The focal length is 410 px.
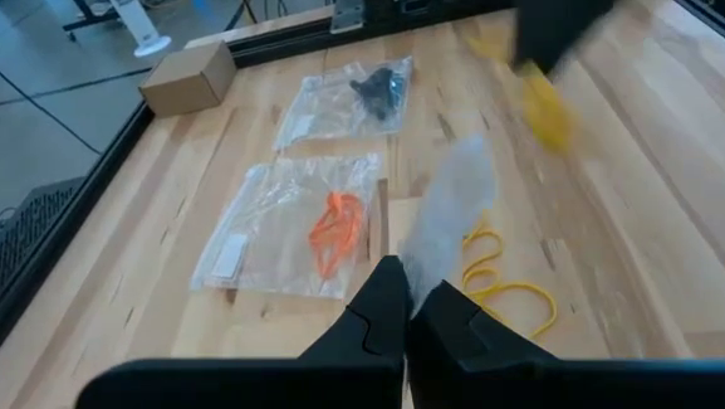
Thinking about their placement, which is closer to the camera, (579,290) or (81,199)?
(579,290)

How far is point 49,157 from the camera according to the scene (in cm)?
227.6

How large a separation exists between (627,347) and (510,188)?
0.500ft

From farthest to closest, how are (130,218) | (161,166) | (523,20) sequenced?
(161,166), (130,218), (523,20)

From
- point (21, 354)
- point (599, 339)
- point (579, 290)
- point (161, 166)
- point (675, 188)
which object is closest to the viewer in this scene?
point (599, 339)

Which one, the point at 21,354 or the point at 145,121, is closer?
the point at 21,354

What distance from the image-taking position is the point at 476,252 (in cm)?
31.5

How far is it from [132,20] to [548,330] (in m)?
3.481

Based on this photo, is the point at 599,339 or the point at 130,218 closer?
the point at 599,339

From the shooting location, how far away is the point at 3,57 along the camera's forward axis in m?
3.868

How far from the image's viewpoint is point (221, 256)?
37.5cm

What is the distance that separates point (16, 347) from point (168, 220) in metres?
0.168

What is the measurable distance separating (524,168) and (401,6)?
14.84 inches

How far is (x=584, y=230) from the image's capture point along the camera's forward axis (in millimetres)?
304

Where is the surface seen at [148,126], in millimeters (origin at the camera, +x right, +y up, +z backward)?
(-315, 115, -599)

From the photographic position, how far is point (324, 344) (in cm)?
6.2

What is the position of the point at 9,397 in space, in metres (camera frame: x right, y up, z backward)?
(-0.285, -0.155, -0.326)

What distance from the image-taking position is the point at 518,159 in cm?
37.4

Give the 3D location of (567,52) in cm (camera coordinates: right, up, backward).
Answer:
(5.4, 4.0, -10.7)

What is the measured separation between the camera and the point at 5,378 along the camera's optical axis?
0.341 meters

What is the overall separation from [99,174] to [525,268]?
0.505 m

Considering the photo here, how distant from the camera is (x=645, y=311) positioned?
0.254 metres

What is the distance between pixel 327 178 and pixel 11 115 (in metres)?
3.508
